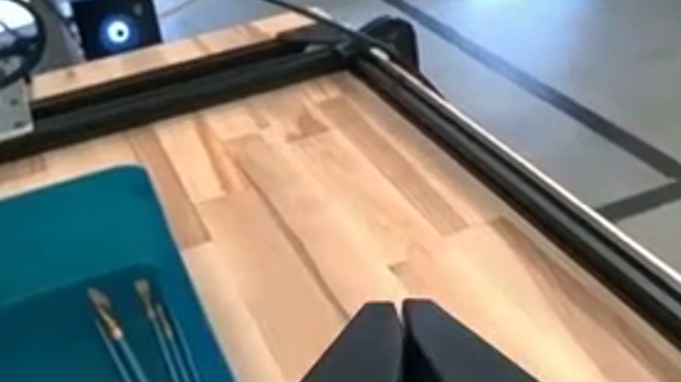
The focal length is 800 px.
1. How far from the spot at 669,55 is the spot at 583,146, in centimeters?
The distance is about 68.7 cm.
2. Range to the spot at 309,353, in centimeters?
It's 43.3 cm away.
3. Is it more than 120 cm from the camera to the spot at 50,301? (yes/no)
no
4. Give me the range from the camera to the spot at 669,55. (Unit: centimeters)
Roughly 271.6 cm.
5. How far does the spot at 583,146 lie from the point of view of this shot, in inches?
It's about 90.0 in away.
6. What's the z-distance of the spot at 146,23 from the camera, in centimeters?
238.4 cm or so.
